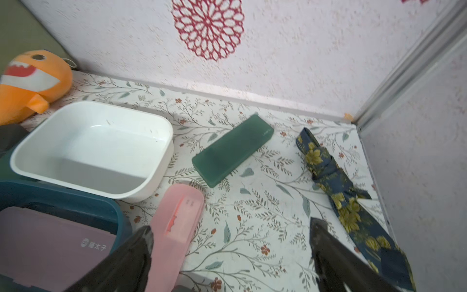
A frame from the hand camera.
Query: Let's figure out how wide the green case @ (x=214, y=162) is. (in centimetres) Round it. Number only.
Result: 7
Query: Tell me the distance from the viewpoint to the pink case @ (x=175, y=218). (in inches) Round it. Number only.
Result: 11
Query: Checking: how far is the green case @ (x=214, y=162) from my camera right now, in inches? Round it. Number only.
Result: 13
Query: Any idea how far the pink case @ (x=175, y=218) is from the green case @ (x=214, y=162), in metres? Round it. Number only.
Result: 0.12
